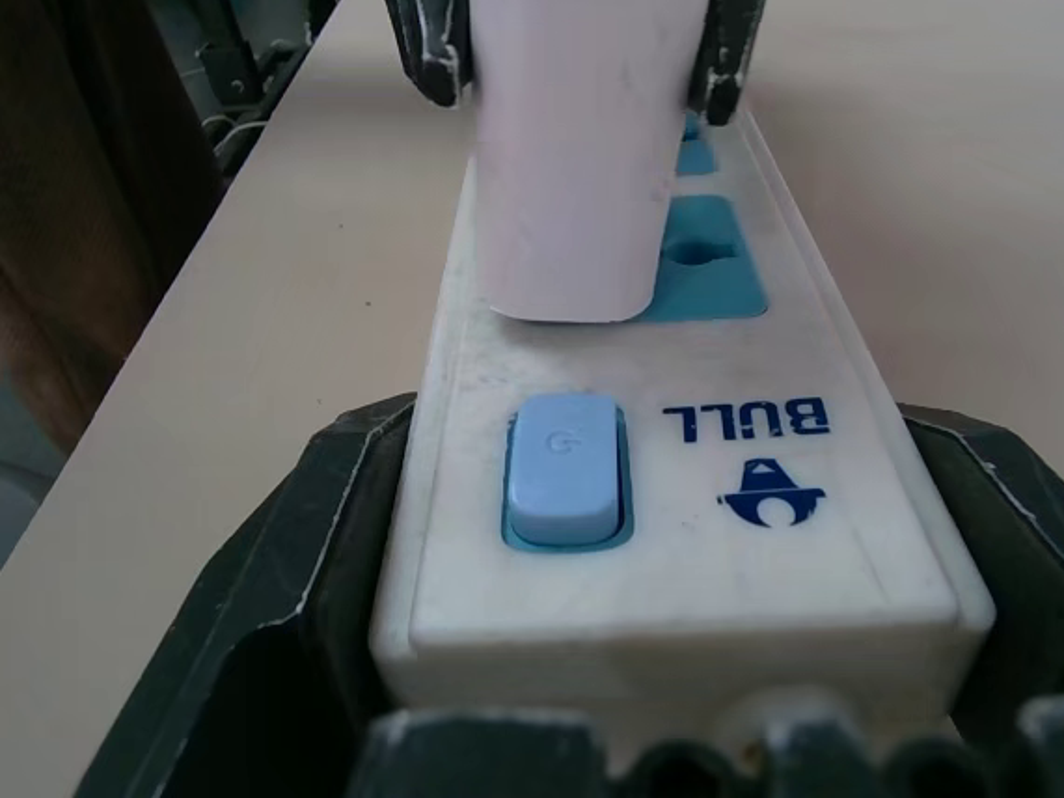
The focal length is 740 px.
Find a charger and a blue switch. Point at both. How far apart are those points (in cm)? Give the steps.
Charger: pixel (576, 109), depth ≈ 7.4 cm
Blue switch: pixel (565, 470), depth ≈ 7.2 cm
Gap across the image ≈ 3.6 cm
Depth gap = 7.4 − 7.2 = 0.2 cm
Straight-line distance = √(gap across the image² + depth gap²) = √(3.6² + 0.2²) = 3.6 cm
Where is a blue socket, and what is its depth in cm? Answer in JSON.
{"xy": [712, 258], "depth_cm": 10.6}
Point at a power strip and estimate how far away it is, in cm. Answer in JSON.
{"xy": [839, 519], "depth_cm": 7.1}
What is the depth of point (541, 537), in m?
0.070
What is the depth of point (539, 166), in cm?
7.9
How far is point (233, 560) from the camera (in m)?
0.063
